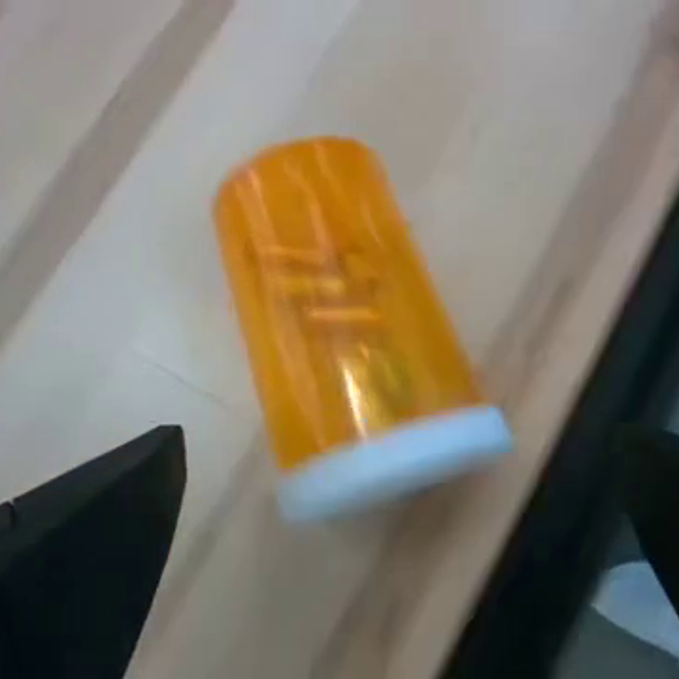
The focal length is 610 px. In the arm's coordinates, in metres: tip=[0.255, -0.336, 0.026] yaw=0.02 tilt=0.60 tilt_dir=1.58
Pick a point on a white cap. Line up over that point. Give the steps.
White cap: pixel (395, 463)
Where the gripper would land: (400, 451)
Offset right in the image: about -0.002 m
Offset up in the image: about -0.002 m
Image right, in the arm's axes = (cos(yaw), sin(yaw)) = (cos(0.02), sin(0.02)) = (1.000, 0.020)
Image up, in the arm's axes = (-sin(yaw), cos(yaw)) = (-0.020, 1.000)
Move = offset right * image right + offset up * image up = -0.002 * (1.000, 0.020) + (-0.002) * (-0.020, 1.000) = (-0.002, -0.002) m
Target = tip + move = (0.255, -0.336) + (-0.002, -0.002) = (0.253, -0.338) m
Distance to move = sqrt((-0.002)^2 + (-0.002)^2) = 0.003 m
Already lined up (within 0.02 m)? 0.003 < 0.02, so yes
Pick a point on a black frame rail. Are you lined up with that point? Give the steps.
Black frame rail: pixel (621, 380)
Where the gripper would land: (400, 451)
Offset right in the image: about 0.056 m
Offset up in the image: about 0.019 m
Image right, in the arm's axes = (cos(yaw), sin(yaw)) = (cos(0.02), sin(0.02)) = (1.000, 0.020)
Image up, in the arm's axes = (-sin(yaw), cos(yaw)) = (-0.020, 1.000)
Move = offset right * image right + offset up * image up = 0.056 * (1.000, 0.020) + 0.019 * (-0.020, 1.000) = (0.056, 0.020) m
Target = tip + move = (0.255, -0.336) + (0.056, 0.020) = (0.311, -0.316) m
Distance to move = sqrt(0.056^2 + 0.020^2) = 0.059 m
Lined up (within 0.02 m)? 0.059 >= 0.02, so no
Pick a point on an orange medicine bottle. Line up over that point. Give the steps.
Orange medicine bottle: pixel (347, 321)
Where the gripper would land: (400, 451)
Offset right in the image: about -0.010 m
Offset up in the image: about 0.022 m
Image right, in the arm's axes = (cos(yaw), sin(yaw)) = (cos(0.02), sin(0.02)) = (1.000, 0.020)
Image up, in the arm's axes = (-sin(yaw), cos(yaw)) = (-0.020, 1.000)
Move = offset right * image right + offset up * image up = -0.010 * (1.000, 0.020) + 0.022 * (-0.020, 1.000) = (-0.010, 0.022) m
Target = tip + move = (0.255, -0.336) + (-0.010, 0.022) = (0.245, -0.314) m
Distance to move = sqrt((-0.010)^2 + 0.022^2) = 0.024 m
Already lined up (within 0.02 m)? 0.024 >= 0.02, so no
